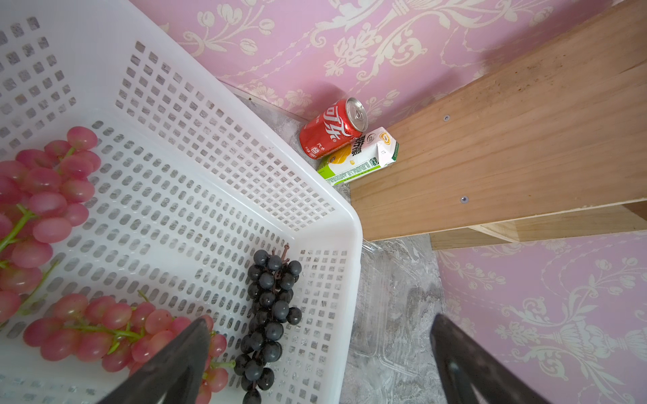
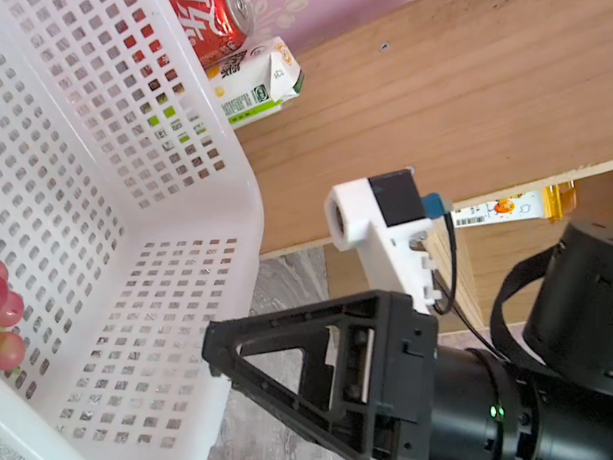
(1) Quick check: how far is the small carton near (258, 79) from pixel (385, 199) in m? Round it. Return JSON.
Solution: {"result_m": 0.19}
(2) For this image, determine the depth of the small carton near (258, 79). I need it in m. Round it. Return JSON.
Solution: {"result_m": 0.43}
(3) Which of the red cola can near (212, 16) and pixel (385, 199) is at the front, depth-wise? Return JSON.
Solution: {"result": "pixel (385, 199)"}
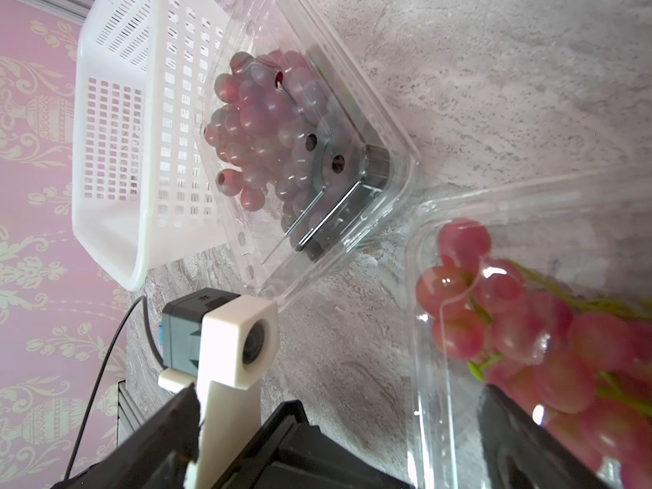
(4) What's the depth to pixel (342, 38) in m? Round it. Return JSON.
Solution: {"result_m": 0.23}
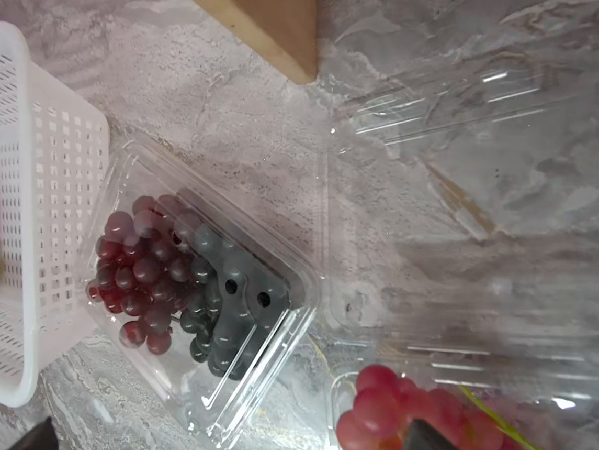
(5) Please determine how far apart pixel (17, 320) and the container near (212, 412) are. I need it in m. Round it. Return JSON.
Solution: {"result_m": 0.24}
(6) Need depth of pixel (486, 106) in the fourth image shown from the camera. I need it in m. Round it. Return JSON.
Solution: {"result_m": 0.22}
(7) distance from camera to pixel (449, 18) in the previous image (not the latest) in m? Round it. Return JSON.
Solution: {"result_m": 0.17}
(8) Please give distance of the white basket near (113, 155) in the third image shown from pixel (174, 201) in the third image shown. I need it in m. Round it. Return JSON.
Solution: {"result_m": 0.32}
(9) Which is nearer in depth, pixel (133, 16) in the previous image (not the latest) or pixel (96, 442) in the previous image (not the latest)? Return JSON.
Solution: {"result": "pixel (133, 16) in the previous image (not the latest)"}
